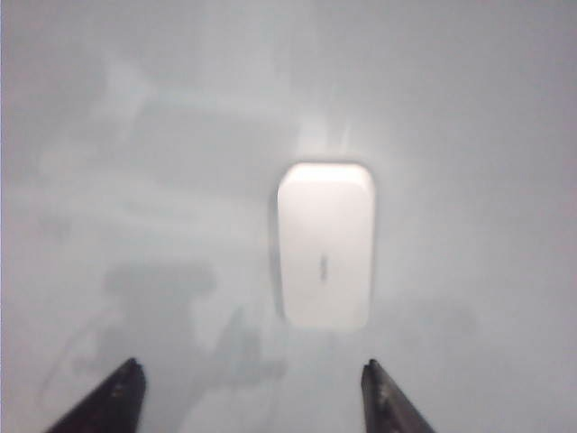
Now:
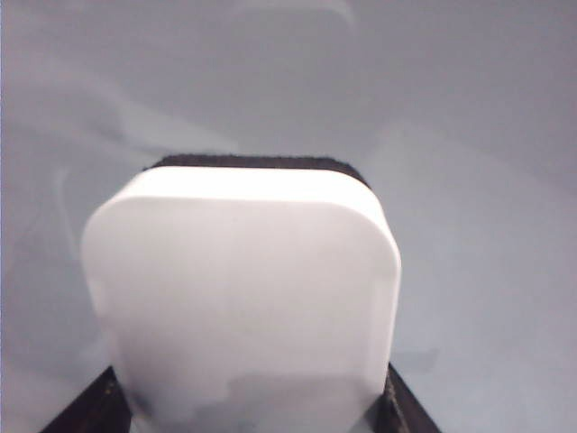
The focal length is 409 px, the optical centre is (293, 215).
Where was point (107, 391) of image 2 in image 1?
on the gripper
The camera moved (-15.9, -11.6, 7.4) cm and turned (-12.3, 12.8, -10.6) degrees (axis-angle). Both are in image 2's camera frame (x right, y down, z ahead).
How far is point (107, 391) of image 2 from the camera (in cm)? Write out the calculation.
Same point in image 1: it moves with the camera, so can't triangulate
Estimated depth ≈ 8.4 cm
